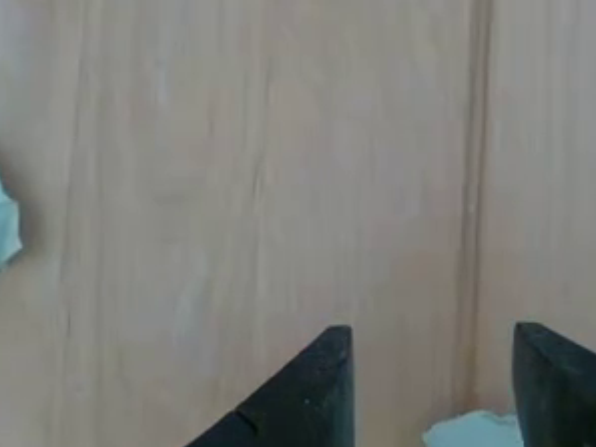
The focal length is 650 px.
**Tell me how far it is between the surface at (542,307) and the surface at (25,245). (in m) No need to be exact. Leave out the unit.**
0.12

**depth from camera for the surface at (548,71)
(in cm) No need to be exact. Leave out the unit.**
14

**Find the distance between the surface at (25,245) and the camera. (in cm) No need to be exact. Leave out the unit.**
16

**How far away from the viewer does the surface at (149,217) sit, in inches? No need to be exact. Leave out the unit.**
6

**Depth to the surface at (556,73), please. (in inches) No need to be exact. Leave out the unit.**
6

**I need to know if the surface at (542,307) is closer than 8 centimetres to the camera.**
no

